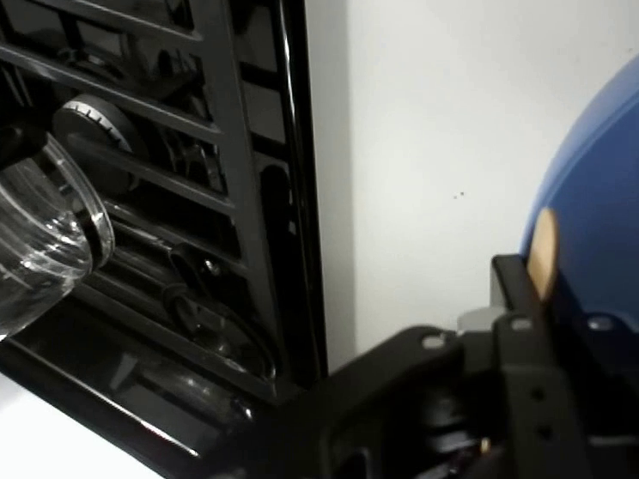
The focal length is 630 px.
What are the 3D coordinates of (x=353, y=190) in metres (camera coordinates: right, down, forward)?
(0.020, -0.028, 0.357)

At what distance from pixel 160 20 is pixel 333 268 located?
18.3cm

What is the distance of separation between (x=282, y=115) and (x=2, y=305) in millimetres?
220

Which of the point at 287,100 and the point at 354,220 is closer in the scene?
the point at 287,100

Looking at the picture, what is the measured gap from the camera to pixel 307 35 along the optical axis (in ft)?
1.008

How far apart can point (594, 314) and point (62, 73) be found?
0.346 metres

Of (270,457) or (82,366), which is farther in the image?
(82,366)

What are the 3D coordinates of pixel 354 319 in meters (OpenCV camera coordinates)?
(0.025, 0.056, 0.442)

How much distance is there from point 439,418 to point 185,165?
30.4 centimetres

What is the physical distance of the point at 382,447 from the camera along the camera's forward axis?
109 millimetres

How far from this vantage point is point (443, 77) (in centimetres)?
27.4

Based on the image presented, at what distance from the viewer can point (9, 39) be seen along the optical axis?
0.441 meters

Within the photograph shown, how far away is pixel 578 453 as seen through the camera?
3.16 inches

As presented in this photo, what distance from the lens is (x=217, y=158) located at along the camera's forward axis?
14.63 inches

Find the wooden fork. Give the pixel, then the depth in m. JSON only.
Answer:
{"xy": [544, 243], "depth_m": 0.153}

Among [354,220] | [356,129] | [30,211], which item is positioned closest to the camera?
[356,129]

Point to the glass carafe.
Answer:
(1, 262)

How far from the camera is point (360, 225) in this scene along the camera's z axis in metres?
0.373

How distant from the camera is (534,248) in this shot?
0.156 m
